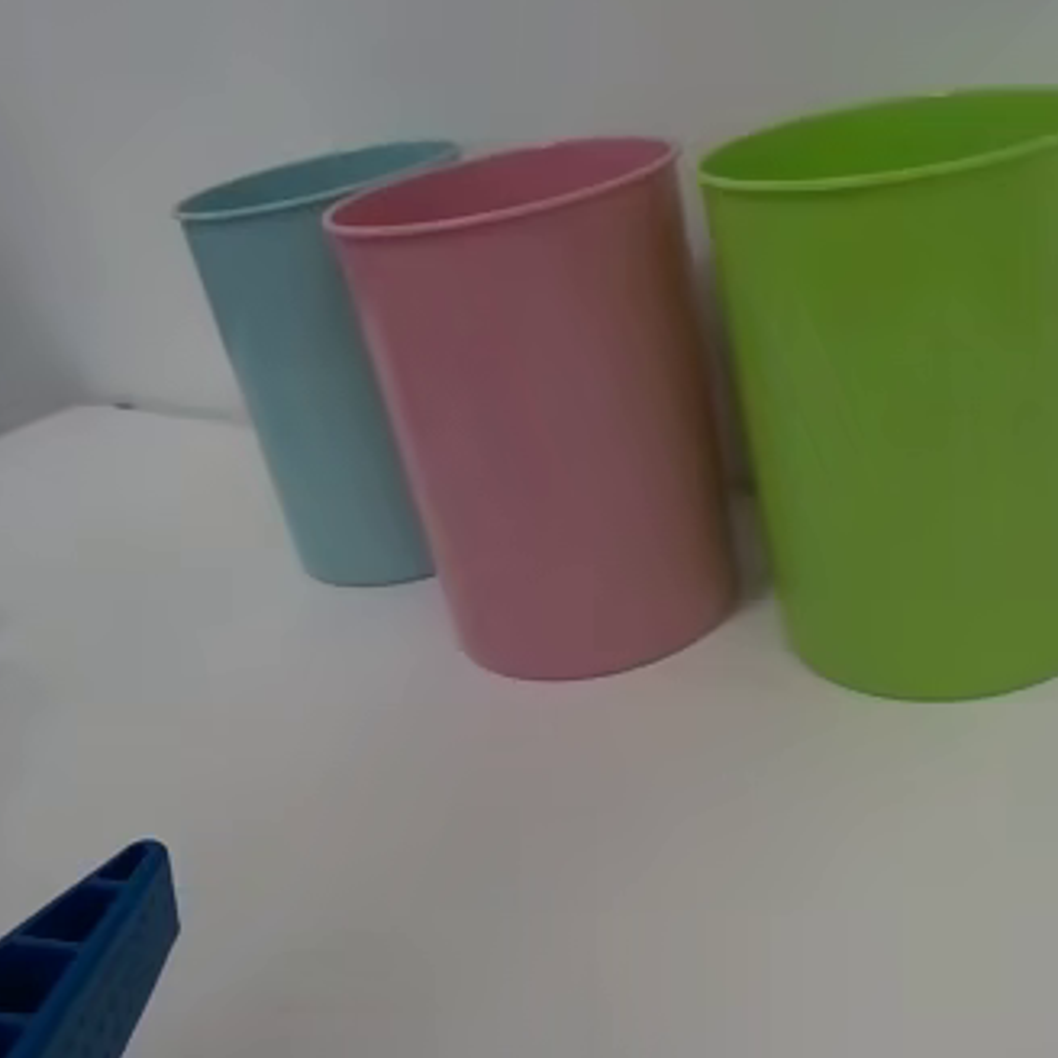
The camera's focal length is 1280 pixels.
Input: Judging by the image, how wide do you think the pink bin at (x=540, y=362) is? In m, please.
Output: 0.136 metres
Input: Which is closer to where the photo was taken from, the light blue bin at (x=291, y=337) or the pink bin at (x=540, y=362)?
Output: The pink bin
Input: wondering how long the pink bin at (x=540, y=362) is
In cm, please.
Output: 26.5 centimetres
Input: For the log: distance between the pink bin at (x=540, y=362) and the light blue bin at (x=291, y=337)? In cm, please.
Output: 19.3 centimetres
